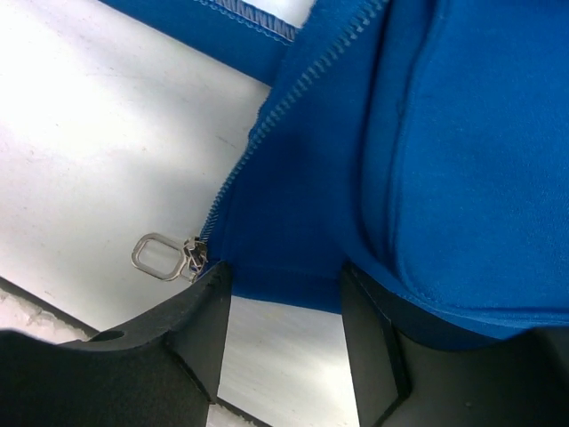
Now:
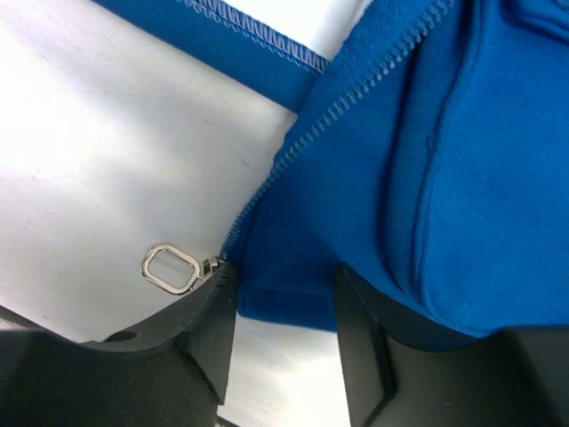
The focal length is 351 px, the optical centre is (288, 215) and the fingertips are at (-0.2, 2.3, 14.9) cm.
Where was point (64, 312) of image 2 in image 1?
[63, 288]
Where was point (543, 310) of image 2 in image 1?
[540, 288]
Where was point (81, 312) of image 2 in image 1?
[78, 289]
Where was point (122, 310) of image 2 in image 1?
[115, 287]
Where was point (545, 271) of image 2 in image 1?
[542, 246]
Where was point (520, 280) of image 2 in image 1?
[512, 256]
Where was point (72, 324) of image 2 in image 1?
[71, 299]
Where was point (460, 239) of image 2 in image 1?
[441, 211]
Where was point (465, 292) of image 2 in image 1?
[446, 266]
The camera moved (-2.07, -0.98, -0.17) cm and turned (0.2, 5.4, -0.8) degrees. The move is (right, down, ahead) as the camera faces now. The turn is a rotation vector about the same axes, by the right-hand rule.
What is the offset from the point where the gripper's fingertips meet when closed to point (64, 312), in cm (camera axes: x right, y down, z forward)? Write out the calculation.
Same point in image 1: (63, 288)
Lens distortion: small
Corrected for the turn = (63, 288) rotated by (-0.2, -5.4, 0.8) degrees = (12, 291)
Parallax in x = 12 - 64 = -52 px
Pixels from centre = 12 - 288 = -276 px
Depth = (focal length · move right - pixels from centre · move ahead) / parallax = (351 · (-2.07) - (-276) · (-0.17)) / (-52) = (-726.57 - 46.92) / (-52) = -773.49 / (-52) = 14.9 cm
Right of the camera ≈ -9.7 cm
Down from the camera ≈ 4.2 cm
From the fingertips = (right, down, depth) - fingertips = (-9.7, 4.2, 14.9) - (-0.2, 2.3, 14.9) = (-9.5, 1.9, 0.0) cm
Between the fingers? no
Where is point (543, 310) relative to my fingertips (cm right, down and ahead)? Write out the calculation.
Same point in image 1: (540, 288)
Lens distortion: small
Corrected for the turn = (540, 288) rotated by (-0.2, -5.4, 0.8) degrees = (492, 288)
Parallax in x = 492 - 543 = -51 px
Pixels from centre = 492 - 288 = 204 px
Depth = (focal length · move right - pixels from centre · move ahead) / parallax = (351 · (-2.07) - 204 · (-0.17)) / (-51) = (-726.57 - (-34.68)) / (-51) = -691.89 / (-51) = 13.6 cm
Right of the camera = (x - centre x) · depth / focal length = (543 - 288) · 13.6 / 351 = 9.9 cm
Down from the camera = (y - centre y) · depth / focal length = (310 - 215) · 13.6 / 351 = 3.7 cm
From the fingertips = (right, down, depth) - fingertips = (9.9, 3.7, 13.6) - (-0.2, 2.3, 14.9) = (10.1, 1.4, -1.3) cm
Between the fingers? no
